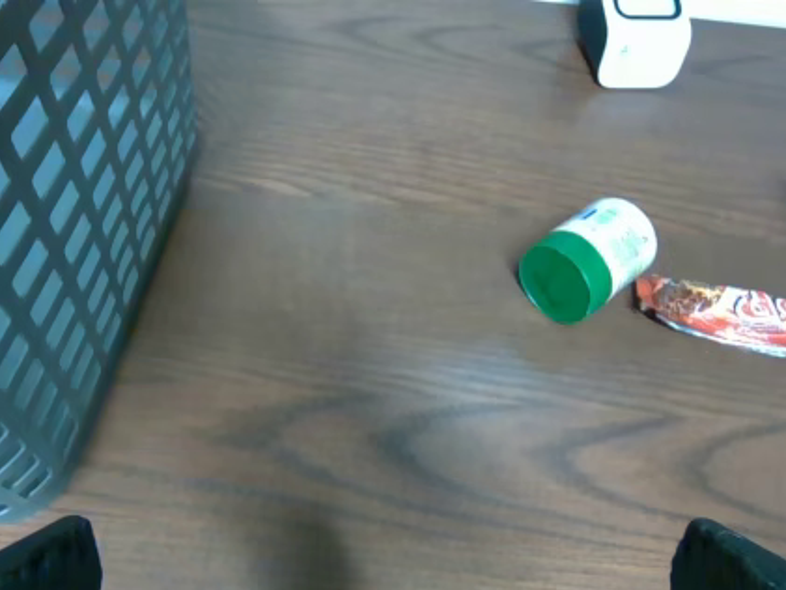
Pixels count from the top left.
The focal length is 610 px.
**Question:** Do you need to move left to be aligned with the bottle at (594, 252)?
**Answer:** no

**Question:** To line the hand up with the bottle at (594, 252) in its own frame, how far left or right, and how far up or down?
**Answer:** 14.9 centimetres to the right; 6.0 centimetres down

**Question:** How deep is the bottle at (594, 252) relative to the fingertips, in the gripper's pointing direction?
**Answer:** 33.3 centimetres

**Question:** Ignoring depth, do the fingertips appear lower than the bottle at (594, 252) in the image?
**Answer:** yes

